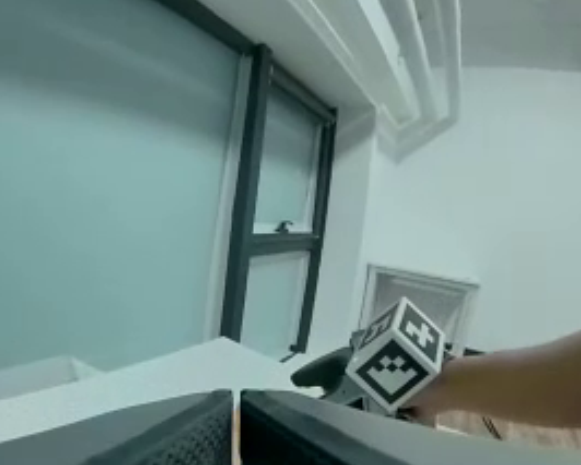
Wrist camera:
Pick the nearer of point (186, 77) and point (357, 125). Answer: point (186, 77)
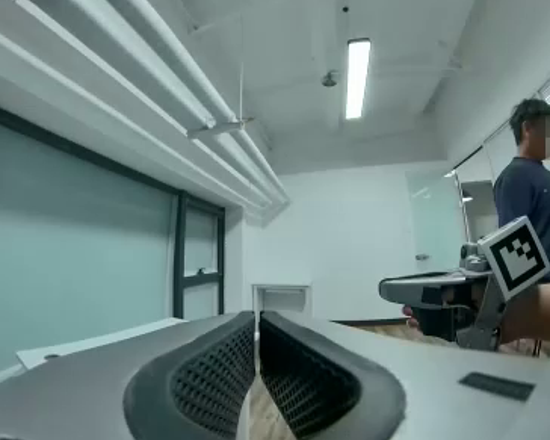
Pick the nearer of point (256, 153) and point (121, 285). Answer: point (121, 285)
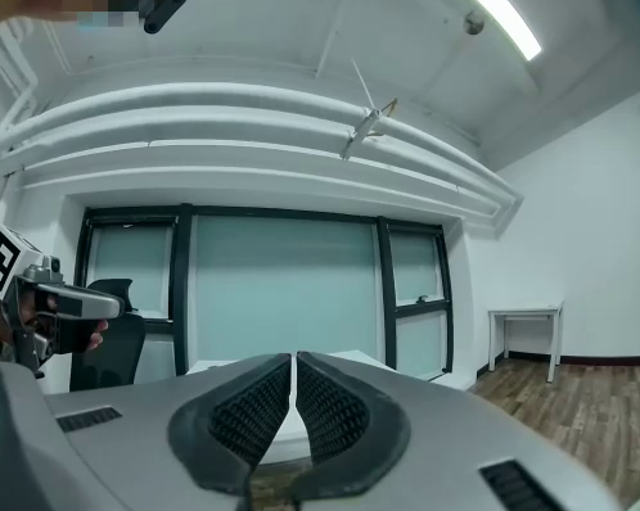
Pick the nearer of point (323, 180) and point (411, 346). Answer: point (323, 180)
